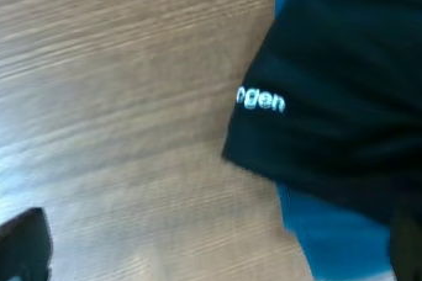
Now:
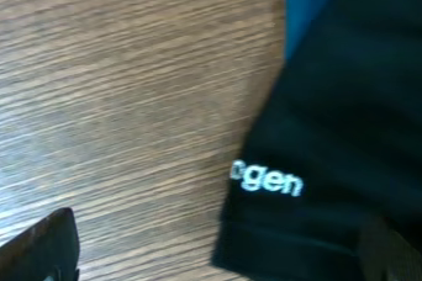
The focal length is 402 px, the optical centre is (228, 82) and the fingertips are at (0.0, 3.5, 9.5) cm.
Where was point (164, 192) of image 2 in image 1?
[190, 111]
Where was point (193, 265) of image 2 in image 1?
[210, 162]
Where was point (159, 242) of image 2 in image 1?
[186, 146]
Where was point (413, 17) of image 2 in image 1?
out of view
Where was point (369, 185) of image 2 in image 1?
[335, 108]
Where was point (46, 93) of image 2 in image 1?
[108, 41]
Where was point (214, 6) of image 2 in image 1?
out of view
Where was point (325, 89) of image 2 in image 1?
[303, 40]
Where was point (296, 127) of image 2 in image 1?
[282, 65]
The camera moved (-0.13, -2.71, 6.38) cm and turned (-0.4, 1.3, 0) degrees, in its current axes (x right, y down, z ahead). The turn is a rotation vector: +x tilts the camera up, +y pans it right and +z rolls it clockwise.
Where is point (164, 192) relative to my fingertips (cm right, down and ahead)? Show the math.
Match in image 1: (190, 111)
Lens distortion: small
Corrected for the turn = (190, 111) rotated by (0.4, -1.3, 0) degrees = (181, 108)
Shift in y = 108 − 192 = -84 px
Pixels from centre = 108 − 82 = 26 px
Depth = (focal length × move down − pixels from centre × move ahead) ÷ shift = (402 × (-2.71) − 26 × 6.38) ÷ (-84) = (-1089.42 − 165.88) ÷ (-84) = -1255.3 ÷ (-84) = 14.9 cm
Right of the camera = (x − centre x) × depth ÷ focal length = (164 − 228) × 14.9 ÷ 402 = -2.4 cm
Down from the camera = (y − centre y) × depth ÷ focal length = (192 − 82) × 14.9 ÷ 402 = 4.1 cm
Offset = (right, down, depth) − fingertips = (-2.4, 4.1, 14.9) − (0.0, 3.5, 9.5) = (-2.4, 0.6, 5.4) cm
Between the fingers? no
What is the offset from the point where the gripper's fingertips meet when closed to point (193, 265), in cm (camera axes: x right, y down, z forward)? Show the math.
Match in image 1: (210, 162)
Lens distortion: small
Corrected for the turn = (210, 162) rotated by (0.4, -1.3, 0) degrees = (201, 159)
Shift in y = 159 − 265 = -106 px
Pixels from centre = 159 − 82 = 77 px
Depth = (focal length × move down − pixels from centre × move ahead) ÷ shift = (402 × (-2.71) − 77 × 6.38) ÷ (-106) = (-1089.42 − 491.26) ÷ (-106) = -1580.68 ÷ (-106) = 14.9 cm
Right of the camera = (x − centre x) × depth ÷ focal length = (193 − 228) × 14.9 ÷ 402 = -1.3 cm
Down from the camera = (y − centre y) × depth ÷ focal length = (265 − 82) × 14.9 ÷ 402 = 6.8 cm
Offset = (right, down, depth) − fingertips = (-1.3, 6.8, 14.9) − (0.0, 3.5, 9.5) = (-1.3, 3.3, 5.4) cm
Between the fingers? no
